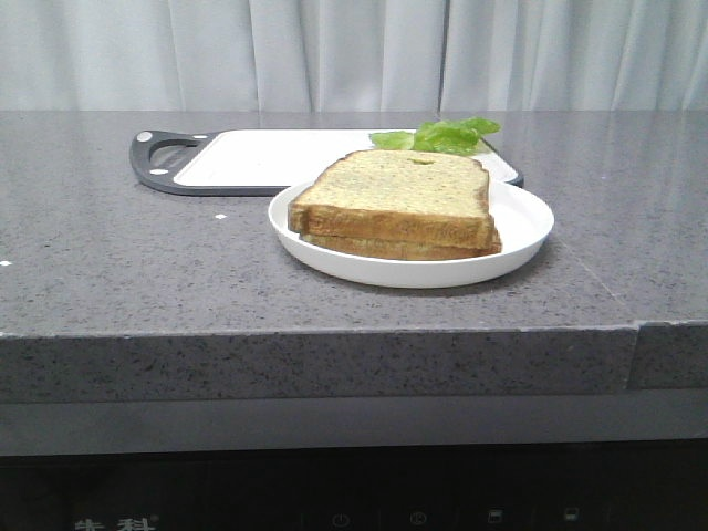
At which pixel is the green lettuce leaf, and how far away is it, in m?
(458, 134), 0.542 m
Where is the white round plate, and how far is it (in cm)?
(519, 216), 38.3 cm
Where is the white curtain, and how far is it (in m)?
(56, 55), 0.816 m
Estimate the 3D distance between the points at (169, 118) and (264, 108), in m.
0.15
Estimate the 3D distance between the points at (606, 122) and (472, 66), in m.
0.24
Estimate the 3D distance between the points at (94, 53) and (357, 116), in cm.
40.9
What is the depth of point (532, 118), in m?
0.86
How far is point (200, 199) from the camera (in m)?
0.44
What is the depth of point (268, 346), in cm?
26.2
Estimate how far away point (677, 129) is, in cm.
87.2
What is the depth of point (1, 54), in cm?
81.2
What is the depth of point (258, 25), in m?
0.79
